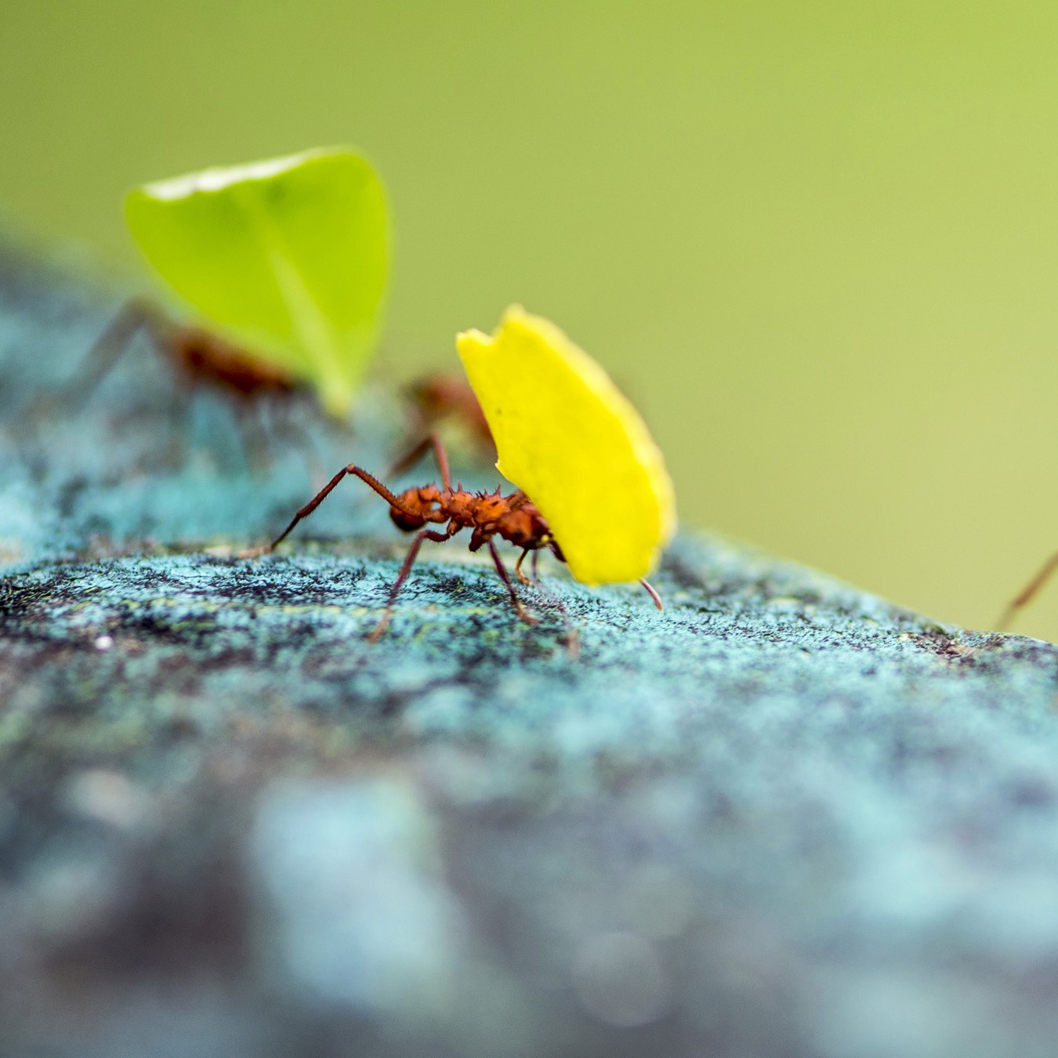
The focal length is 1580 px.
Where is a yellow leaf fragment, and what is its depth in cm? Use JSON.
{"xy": [573, 447], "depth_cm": 5.2}
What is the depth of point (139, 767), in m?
0.04
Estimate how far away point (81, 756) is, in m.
0.04
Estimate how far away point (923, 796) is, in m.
0.04
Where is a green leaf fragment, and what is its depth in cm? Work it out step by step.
Position in the image: (279, 259)
Endpoints: (157, 181), (381, 328)
Apparent size = sqrt((381 - 157)^2 + (328 - 181)^2) = 268 px
Actual size ≈ 1.2 cm
Distance = focal length * actual size / apparent size = 1580 * 1.2 / 268 = 7.1 cm
